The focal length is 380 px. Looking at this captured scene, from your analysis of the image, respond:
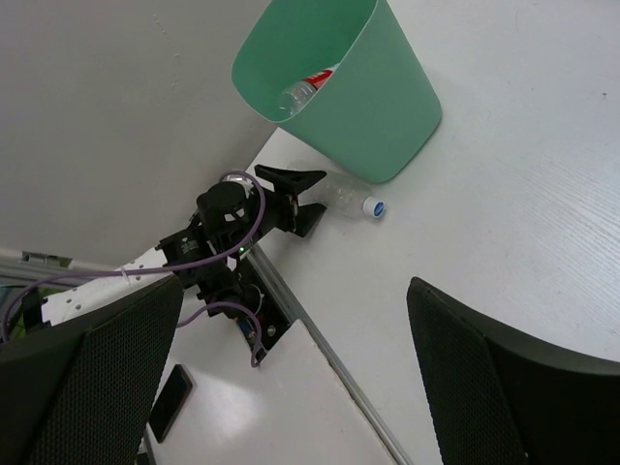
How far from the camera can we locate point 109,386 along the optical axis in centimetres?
9.6

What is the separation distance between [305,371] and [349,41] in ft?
1.84

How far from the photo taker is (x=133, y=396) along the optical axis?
0.11 metres

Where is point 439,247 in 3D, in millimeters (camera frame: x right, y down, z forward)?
(194, 14, 571)

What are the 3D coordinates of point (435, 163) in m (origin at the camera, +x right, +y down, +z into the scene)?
(0.201, -0.121, 0.608)

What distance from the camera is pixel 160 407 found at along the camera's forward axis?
85.5 centimetres

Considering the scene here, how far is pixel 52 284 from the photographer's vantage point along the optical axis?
2.613 ft

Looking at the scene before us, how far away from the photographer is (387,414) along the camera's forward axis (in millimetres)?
555

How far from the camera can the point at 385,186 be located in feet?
2.15

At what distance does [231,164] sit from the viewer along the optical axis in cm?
92.1

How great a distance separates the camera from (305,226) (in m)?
0.69

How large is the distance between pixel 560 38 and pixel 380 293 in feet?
1.49

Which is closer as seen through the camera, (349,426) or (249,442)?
(349,426)

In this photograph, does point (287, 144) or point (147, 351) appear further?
point (287, 144)

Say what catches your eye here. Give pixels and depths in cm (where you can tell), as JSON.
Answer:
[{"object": "red-labelled bottle", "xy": [320, 77]}, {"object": "metal rail", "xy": [320, 334], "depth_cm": 66.1}]

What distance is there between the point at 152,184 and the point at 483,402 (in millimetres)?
866

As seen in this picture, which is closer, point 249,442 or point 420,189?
point 420,189

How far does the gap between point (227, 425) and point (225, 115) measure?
640 millimetres
